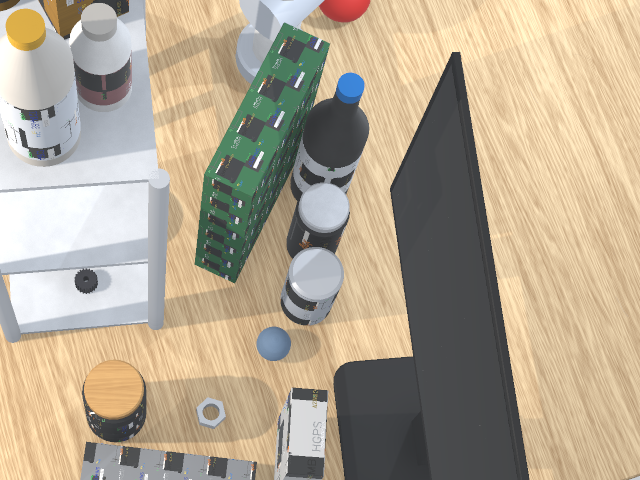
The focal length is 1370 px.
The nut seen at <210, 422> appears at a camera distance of 166 cm.
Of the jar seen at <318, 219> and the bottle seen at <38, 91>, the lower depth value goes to the bottle.
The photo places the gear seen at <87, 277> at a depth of 170 cm.
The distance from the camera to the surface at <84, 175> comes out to 125 cm.
